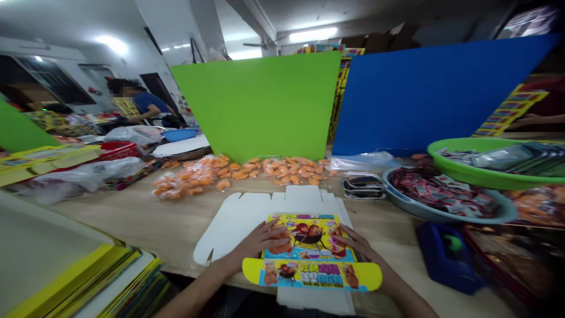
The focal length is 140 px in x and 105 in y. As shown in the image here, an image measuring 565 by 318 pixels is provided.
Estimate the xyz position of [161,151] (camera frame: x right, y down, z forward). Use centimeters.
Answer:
(-74.4, -6.0, 89.2)

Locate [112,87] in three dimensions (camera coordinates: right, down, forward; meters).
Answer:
(-1.675, -0.962, 1.410)

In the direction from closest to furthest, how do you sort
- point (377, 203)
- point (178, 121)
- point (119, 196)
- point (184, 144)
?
point (377, 203)
point (119, 196)
point (184, 144)
point (178, 121)

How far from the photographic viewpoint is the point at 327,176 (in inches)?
25.92

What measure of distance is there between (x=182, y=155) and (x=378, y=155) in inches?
48.29

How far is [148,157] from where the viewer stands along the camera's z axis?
3.128 feet

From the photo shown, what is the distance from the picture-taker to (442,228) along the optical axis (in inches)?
14.24

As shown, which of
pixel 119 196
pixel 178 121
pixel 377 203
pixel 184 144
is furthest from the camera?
pixel 178 121

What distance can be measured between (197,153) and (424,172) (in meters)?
1.198

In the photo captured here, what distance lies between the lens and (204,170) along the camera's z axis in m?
0.680

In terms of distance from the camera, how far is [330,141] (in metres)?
1.075

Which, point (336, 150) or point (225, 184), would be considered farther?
point (336, 150)

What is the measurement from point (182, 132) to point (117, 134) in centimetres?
37.9

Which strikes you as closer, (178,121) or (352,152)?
(352,152)

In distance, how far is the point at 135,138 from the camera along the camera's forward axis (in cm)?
99.4

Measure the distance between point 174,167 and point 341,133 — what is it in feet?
3.524

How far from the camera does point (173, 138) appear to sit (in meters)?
1.130

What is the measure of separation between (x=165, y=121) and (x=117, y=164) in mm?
1425

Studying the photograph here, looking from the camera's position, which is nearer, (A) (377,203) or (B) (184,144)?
(A) (377,203)

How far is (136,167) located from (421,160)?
161.2cm

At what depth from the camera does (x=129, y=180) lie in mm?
736

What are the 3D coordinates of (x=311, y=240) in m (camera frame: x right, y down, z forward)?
(0.085, 0.261, 0.332)

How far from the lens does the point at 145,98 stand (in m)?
1.582
